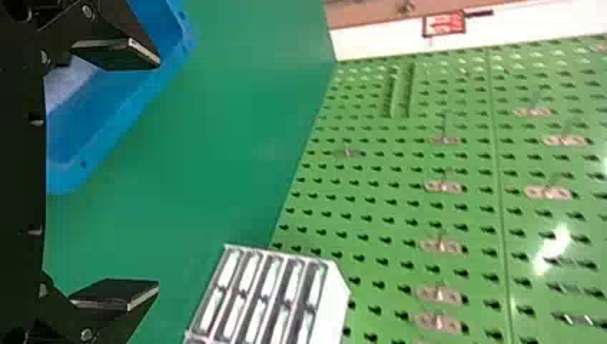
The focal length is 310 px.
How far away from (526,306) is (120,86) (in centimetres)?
67.7

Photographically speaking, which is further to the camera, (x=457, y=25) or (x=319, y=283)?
(x=457, y=25)

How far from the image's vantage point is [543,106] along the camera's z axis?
762 mm

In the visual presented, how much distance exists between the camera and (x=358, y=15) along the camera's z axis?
1564mm

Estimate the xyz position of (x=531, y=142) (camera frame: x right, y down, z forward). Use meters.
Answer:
(0.535, -0.076, 0.721)

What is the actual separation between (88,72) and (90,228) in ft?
0.597

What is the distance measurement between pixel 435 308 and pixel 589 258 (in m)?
0.278

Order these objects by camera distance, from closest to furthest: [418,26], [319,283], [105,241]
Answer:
1. [105,241]
2. [319,283]
3. [418,26]

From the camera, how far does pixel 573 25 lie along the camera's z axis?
105.6cm

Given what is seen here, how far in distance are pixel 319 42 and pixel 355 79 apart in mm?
174

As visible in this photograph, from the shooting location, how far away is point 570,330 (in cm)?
48.4

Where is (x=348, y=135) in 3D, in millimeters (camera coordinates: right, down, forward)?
(127, -114, 899)

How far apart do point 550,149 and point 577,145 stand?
0.172 ft

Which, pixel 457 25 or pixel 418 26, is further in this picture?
pixel 418 26

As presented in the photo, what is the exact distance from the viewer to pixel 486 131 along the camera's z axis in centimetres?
76.9

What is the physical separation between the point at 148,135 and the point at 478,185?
0.662m

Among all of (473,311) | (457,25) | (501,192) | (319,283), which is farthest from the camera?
(457,25)

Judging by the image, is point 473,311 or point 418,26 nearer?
point 473,311

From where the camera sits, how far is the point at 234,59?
601 millimetres

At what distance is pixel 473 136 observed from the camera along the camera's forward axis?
0.769 metres

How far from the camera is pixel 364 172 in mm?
799

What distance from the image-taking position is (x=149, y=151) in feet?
1.440

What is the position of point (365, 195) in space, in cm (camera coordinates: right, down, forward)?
(14.8, 5.0, 75.4)
